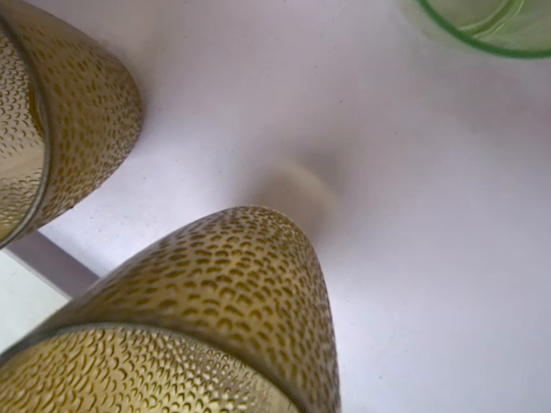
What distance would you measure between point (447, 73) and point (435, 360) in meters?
0.13

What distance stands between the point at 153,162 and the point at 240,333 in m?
0.13

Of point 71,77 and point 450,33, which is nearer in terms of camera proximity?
point 450,33

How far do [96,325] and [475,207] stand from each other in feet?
0.51

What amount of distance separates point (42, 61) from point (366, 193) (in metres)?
0.12

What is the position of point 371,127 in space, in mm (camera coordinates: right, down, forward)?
(42, -32, 178)

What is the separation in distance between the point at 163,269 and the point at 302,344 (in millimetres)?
34

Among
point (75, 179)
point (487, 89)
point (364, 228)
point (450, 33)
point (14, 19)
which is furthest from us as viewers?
point (364, 228)

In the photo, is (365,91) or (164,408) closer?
(164,408)

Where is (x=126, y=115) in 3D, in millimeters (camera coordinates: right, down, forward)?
(-54, -32, 167)

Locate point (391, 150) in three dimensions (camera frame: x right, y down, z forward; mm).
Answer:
(51, -23, 179)

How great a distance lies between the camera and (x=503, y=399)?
20.0cm

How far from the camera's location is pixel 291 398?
0.08 meters

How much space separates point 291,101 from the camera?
181 millimetres

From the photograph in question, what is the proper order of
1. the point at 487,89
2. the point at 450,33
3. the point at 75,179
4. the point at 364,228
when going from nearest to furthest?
1. the point at 450,33
2. the point at 75,179
3. the point at 487,89
4. the point at 364,228

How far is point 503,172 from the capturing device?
173 mm

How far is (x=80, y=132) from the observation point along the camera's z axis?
5.29 inches

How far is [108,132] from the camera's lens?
153mm

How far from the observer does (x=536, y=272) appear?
0.596ft

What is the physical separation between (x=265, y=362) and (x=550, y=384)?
0.18 meters

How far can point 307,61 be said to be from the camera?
17.6 cm

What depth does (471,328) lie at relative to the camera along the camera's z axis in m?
0.19

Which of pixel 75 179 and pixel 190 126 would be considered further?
pixel 190 126
